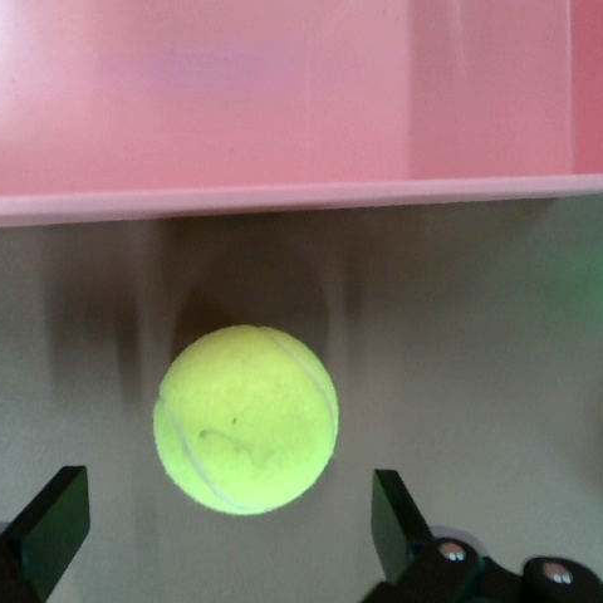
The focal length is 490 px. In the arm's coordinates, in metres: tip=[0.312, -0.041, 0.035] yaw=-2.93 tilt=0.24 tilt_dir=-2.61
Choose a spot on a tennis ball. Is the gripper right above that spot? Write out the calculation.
Tennis ball: at (245, 420)
Spot straight below the gripper: (234, 480)
Gap right in the picture ~ 0.000 m
Gap up in the picture ~ 0.025 m
Picture right, in the arm's axes = (cos(yaw), sin(yaw)) = (cos(-2.93), sin(-2.93)) = (-0.978, -0.210)
Picture up, in the arm's axes = (-sin(yaw), cos(yaw)) = (0.210, -0.978)
Move = gap right * picture right + gap up * picture up = 0.000 * (-0.978, -0.210) + 0.025 * (0.210, -0.978) = (0.005, -0.024) m
Target = tip + move = (0.312, -0.041) + (0.005, -0.024) = (0.317, -0.065) m
Length of the move = sqrt(0.005**2 + (-0.024)**2) = 0.025 m
Lined up (within 0.02 m)? 0.025 >= 0.02, so no
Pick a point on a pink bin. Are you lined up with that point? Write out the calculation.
Pink bin: at (14, 112)
Spot straight below the gripper: (234, 480)
Gap right in the picture ~ -0.074 m
Gap up in the picture ~ 0.131 m
Picture right, in the arm's axes = (cos(yaw), sin(yaw)) = (cos(-2.93), sin(-2.93)) = (-0.978, -0.210)
Picture up, in the arm's axes = (-sin(yaw), cos(yaw)) = (0.210, -0.978)
Move = gap right * picture right + gap up * picture up = -0.074 * (-0.978, -0.210) + 0.131 * (0.210, -0.978) = (0.100, -0.113) m
Target = tip + move = (0.312, -0.041) + (0.100, -0.113) = (0.412, -0.154) m
Length of the move = sqrt(0.100**2 + (-0.113)**2) = 0.151 m
Lined up (within 0.02 m)? 0.151 >= 0.02, so no
